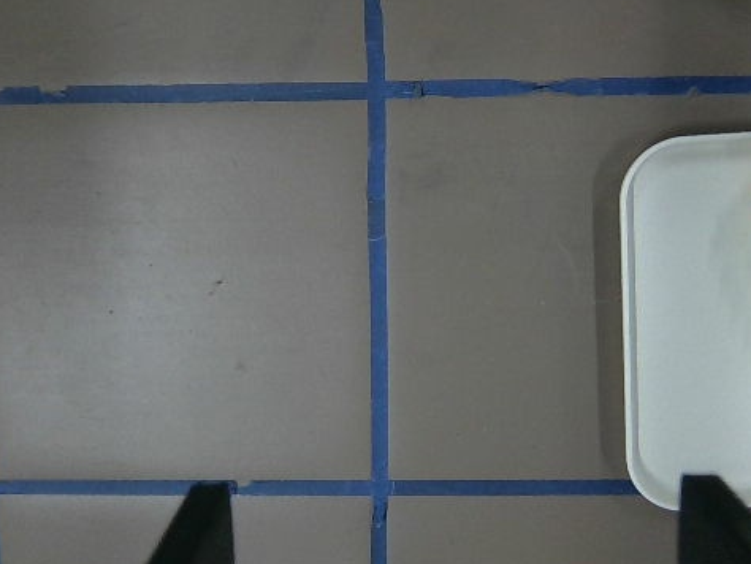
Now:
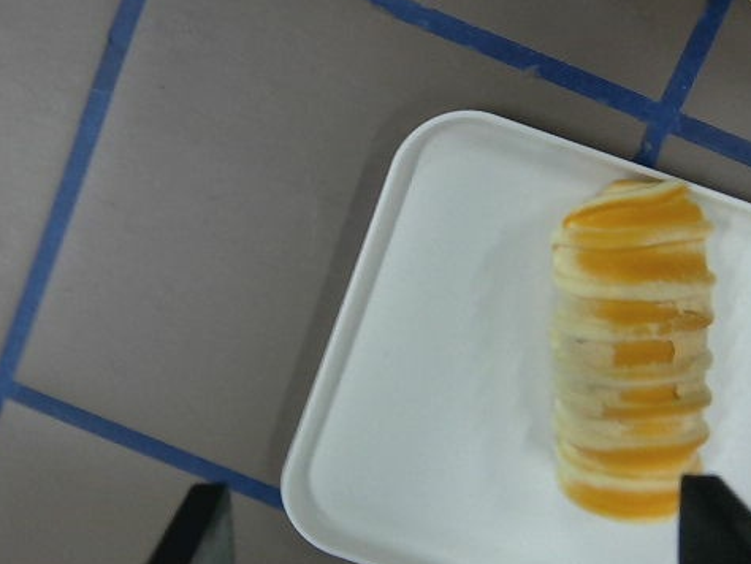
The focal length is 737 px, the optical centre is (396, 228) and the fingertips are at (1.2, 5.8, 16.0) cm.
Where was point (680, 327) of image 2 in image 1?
out of view
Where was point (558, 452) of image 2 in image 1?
out of view
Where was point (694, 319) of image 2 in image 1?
out of view
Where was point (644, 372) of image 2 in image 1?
out of view
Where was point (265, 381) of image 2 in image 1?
[580, 402]
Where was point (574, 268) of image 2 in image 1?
out of view
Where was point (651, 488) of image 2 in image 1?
out of view
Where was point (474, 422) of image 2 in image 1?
[750, 367]
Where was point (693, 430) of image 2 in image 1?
out of view
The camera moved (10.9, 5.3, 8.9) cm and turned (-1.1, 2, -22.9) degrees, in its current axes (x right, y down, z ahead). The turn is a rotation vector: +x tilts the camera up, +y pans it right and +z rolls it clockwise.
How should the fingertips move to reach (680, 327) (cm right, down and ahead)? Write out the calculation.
Same point in image 1: out of view, so can't triangulate
Depth by eye ≈ 29.8 cm
Right of the camera = (x - centre x) * depth / focal length = (680 - 396) * 29.8 / 737 = 11.5 cm
Down from the camera = (y - centre y) * depth / focal length = (327 - 228) * 29.8 / 737 = 4.0 cm
From the fingertips = (right, down, depth) - fingertips = (11.5, 4.0, 29.8) - (1.2, 5.8, 16.0) = (10.3, -1.8, 13.8) cm
Would closing now pinch that exact spot? no
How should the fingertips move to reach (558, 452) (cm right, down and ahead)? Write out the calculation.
Same point in image 1: out of view, so can't triangulate
Depth by eye ≈ 32.8 cm
Right of the camera = (x - centre x) * depth / focal length = (558 - 396) * 32.8 / 737 = 7.2 cm
Down from the camera = (y - centre y) * depth / focal length = (452 - 228) * 32.8 / 737 = 10.0 cm
From the fingertips = (right, down, depth) - fingertips = (7.2, 10.0, 32.8) - (1.2, 5.8, 16.0) = (6.0, 4.2, 16.8) cm
Would closing now pinch that exact spot? no
